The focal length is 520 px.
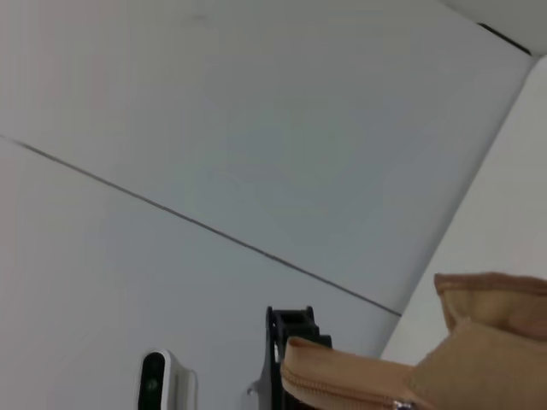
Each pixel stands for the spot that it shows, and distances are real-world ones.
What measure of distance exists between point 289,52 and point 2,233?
1.355 ft

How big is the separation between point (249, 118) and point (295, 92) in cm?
6.7

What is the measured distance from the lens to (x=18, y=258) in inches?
25.13

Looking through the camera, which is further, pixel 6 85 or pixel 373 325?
pixel 373 325

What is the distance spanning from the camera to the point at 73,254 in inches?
25.46

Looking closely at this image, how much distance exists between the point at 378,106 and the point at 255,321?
326 mm

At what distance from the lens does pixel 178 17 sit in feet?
2.04

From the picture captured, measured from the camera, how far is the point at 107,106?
0.63 meters

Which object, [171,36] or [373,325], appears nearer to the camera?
[171,36]

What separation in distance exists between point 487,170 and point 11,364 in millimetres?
652

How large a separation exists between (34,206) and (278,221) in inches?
11.75

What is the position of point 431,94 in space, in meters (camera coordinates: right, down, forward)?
(0.197, -0.146, 0.677)

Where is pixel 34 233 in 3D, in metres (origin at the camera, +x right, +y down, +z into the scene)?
(-0.298, 0.034, 0.637)

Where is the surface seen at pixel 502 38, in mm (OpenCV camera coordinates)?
(289, -218, 676)

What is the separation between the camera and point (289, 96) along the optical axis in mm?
654

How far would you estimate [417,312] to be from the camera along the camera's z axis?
2.219 feet

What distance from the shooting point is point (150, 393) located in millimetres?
324

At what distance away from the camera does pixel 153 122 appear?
636 mm

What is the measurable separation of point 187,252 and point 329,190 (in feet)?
0.66

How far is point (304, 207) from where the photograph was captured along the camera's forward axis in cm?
67.8
